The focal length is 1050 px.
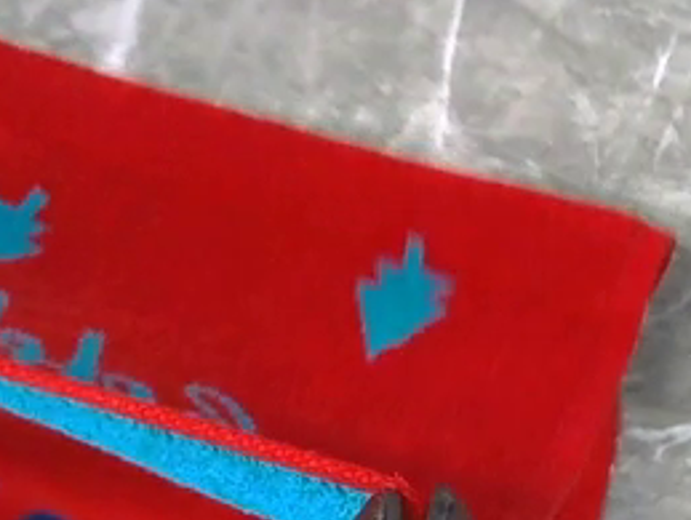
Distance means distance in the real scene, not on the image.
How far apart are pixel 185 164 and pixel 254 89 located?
0.107 ft

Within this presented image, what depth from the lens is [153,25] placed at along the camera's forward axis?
0.36m

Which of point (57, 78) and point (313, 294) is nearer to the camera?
point (313, 294)

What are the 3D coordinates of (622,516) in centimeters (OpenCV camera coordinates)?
(8.1, 7.5, 29.7)

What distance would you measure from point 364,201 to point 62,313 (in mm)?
95

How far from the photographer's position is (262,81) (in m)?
0.35

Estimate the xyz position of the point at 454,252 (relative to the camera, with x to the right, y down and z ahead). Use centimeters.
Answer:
(3.3, -0.2, 31.6)

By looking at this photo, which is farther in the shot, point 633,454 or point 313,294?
point 313,294

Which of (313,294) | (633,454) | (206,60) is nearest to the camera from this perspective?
(633,454)

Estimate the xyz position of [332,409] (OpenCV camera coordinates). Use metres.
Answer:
(-0.004, 0.043, 0.304)

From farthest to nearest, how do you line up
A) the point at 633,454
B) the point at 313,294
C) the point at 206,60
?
1. the point at 206,60
2. the point at 313,294
3. the point at 633,454

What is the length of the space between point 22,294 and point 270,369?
7.6 cm

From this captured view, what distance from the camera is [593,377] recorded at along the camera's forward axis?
29.3 centimetres

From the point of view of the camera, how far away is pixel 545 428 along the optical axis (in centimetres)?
29.4

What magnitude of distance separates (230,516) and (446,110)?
14.3cm

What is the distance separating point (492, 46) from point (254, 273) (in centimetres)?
10.0

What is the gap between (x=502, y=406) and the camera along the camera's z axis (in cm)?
30.0

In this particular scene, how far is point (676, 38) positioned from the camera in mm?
309

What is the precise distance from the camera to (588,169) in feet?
1.03

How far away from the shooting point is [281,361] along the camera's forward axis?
31.2 centimetres

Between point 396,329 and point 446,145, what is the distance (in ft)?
0.20

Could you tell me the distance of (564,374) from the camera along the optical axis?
11.65 inches
